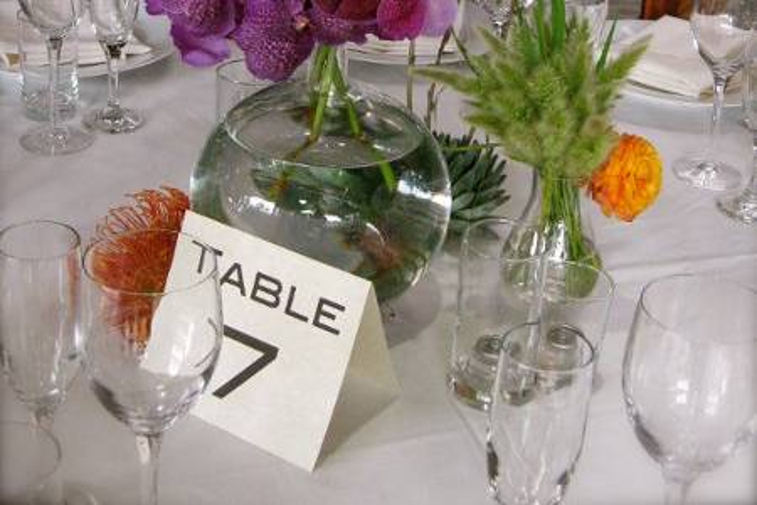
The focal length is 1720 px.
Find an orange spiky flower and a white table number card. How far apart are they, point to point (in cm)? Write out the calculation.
Orange spiky flower: pixel (137, 256), depth: about 114.6 cm
White table number card: pixel (291, 347), depth: about 113.5 cm
Difference in the image plane: about 12.0 cm
Depth difference = 114.6 - 113.5 = 1.1 cm
Straight-line distance = sqrt(difference in the image plane^2 + depth difference^2) = sqrt(12.0^2 + 1.1^2) = 12.1 cm
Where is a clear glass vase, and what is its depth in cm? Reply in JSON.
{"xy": [328, 177], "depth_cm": 120.0}
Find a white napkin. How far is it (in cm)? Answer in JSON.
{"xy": [672, 59], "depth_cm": 171.8}
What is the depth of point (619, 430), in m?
1.174
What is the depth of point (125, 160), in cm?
151.2
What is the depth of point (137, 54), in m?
1.710
